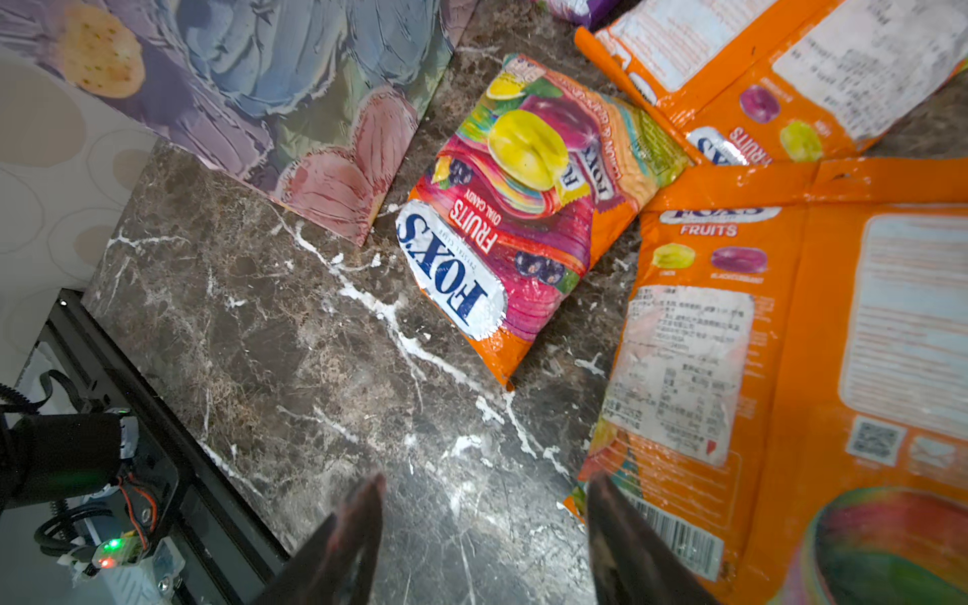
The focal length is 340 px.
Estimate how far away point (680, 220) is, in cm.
15.4
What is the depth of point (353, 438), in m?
0.223
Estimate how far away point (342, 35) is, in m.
0.180
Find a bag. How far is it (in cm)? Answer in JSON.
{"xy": [556, 160], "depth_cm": 16.5}
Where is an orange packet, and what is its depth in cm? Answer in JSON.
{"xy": [687, 442], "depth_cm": 12.5}
